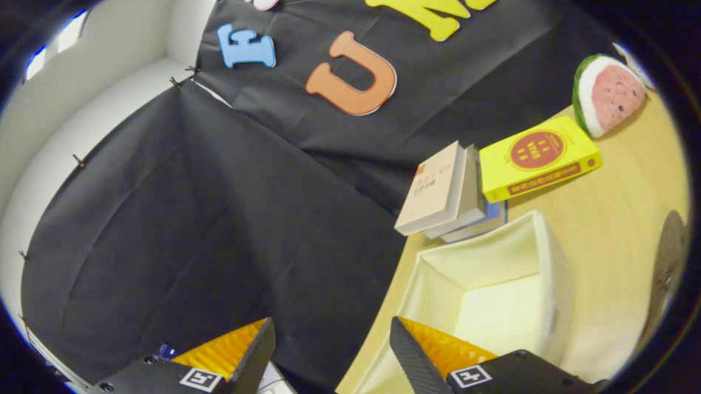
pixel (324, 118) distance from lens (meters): 0.943
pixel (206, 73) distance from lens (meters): 0.994
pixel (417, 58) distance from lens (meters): 0.621
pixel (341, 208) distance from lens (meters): 1.016
